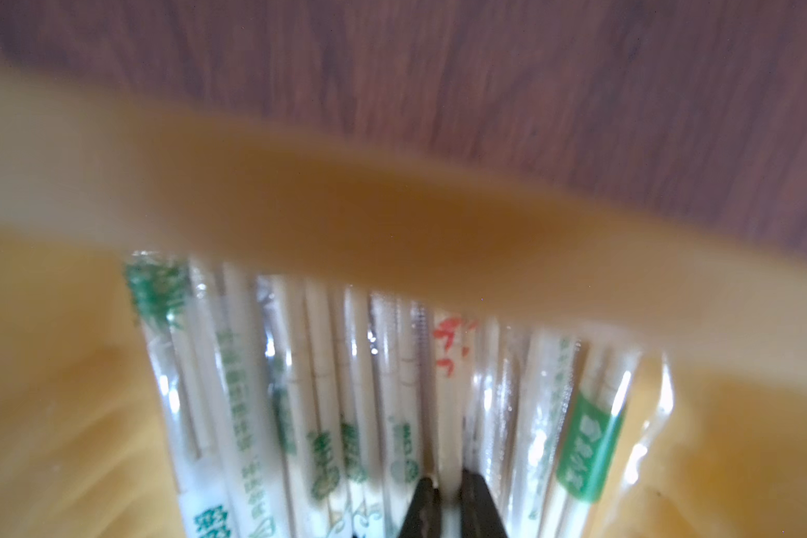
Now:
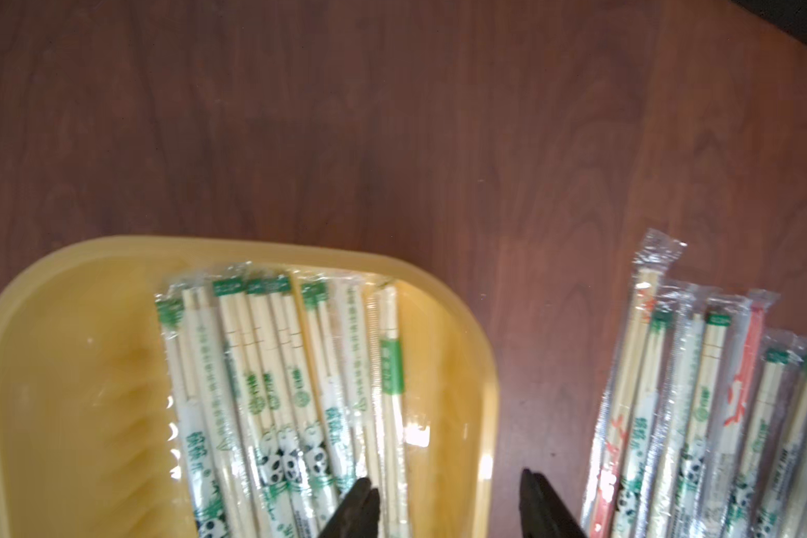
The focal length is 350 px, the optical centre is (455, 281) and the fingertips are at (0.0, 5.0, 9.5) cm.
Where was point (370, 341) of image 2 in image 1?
[568, 400]
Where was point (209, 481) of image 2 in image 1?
out of view
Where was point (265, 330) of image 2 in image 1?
[356, 348]
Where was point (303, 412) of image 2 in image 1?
[404, 491]
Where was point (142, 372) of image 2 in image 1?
[115, 388]
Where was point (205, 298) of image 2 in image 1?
[237, 274]
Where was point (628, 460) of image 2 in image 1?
out of view
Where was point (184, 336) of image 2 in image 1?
[190, 345]
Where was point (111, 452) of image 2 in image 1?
[69, 532]
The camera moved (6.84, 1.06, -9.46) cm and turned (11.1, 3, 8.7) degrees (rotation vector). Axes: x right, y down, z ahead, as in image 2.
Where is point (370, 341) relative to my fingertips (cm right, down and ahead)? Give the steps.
Match in image 1: (568, 400)
Lens distortion: small
Corrected for the turn = (568, 400) rotated by (-11.1, -3, -8.7) degrees = (580, 460)
Shift in x = 580 - 370 = 210 px
Pixels from centre = 580 - 455 = 125 px
Depth = (focal length · move right - pixels from centre · move ahead) / shift = (350 · 6.84 - 125 · (-9.46)) / 210 = (2394 - (-1182.5)) / 210 = 3576.5 / 210 = 17.0 cm
Right of the camera ≈ -4.2 cm
Down from the camera ≈ 2.7 cm
From the fingertips = (right, down, depth) - fingertips = (-4.2, 2.7, 17.0) - (0.0, 5.0, 9.5) = (-4.2, -2.3, 7.5) cm
Between the fingers? no
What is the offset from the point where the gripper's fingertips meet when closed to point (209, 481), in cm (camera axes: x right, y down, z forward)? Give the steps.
Match in image 1: out of view, so can't triangulate
Depth by eye ≈ 17.4 cm
Right of the camera ≈ -12.3 cm
Down from the camera ≈ 9.3 cm
From the fingertips = (right, down, depth) - fingertips = (-12.3, 9.3, 17.4) - (0.0, 5.0, 9.5) = (-12.3, 4.3, 7.9) cm
Between the fingers? no
